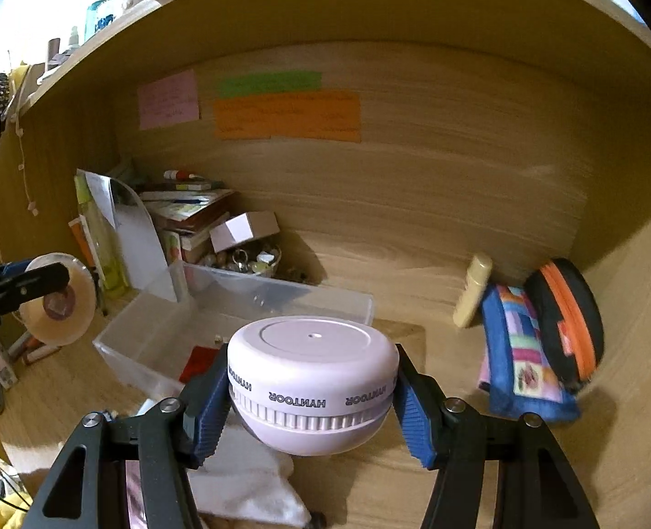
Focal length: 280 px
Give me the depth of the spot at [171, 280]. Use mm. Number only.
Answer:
325
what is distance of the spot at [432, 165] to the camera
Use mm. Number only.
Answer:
307
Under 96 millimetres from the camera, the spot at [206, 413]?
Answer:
Yes.
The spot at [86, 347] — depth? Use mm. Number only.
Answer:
285
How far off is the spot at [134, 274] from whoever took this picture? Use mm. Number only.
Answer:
391
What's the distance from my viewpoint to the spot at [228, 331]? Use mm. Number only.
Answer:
338
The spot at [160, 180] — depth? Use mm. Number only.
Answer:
424
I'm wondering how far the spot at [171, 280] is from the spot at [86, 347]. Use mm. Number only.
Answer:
180
